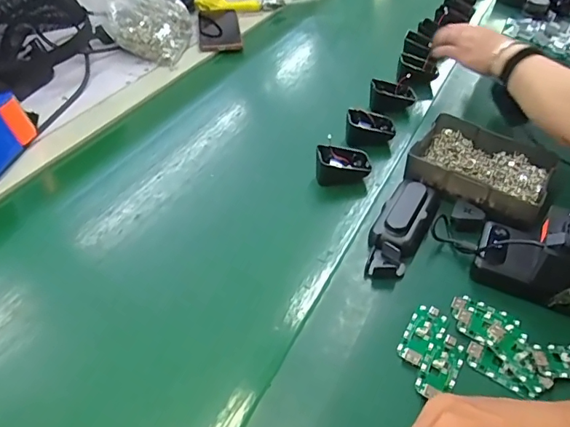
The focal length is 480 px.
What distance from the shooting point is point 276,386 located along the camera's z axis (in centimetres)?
40.8

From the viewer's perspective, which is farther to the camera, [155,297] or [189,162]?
[189,162]

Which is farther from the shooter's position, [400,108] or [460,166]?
[400,108]

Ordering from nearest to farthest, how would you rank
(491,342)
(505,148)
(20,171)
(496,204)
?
(491,342), (496,204), (505,148), (20,171)

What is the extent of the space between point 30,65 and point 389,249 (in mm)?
644

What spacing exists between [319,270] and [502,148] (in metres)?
0.294

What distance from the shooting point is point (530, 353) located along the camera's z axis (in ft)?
1.312

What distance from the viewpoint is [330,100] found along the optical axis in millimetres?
960

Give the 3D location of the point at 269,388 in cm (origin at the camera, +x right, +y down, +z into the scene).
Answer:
(-1.1, 14.5, 40.5)

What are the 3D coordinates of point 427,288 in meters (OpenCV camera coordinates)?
(0.145, 0.075, 0.469)

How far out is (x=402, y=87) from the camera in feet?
2.320

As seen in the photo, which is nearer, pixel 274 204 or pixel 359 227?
pixel 359 227

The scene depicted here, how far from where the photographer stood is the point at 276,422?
387 mm

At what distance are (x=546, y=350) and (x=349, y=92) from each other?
65.6cm

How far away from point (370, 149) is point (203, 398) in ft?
1.202

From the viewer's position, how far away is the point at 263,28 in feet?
3.373

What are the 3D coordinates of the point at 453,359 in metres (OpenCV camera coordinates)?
(0.149, 0.128, 0.408)

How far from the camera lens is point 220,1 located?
0.969 metres

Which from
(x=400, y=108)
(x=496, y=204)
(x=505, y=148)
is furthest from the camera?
(x=400, y=108)

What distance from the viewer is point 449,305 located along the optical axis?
17.71 inches

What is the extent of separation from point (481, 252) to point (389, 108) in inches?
13.50

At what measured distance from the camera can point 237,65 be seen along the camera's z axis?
884mm

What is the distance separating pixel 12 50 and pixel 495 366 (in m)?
0.865
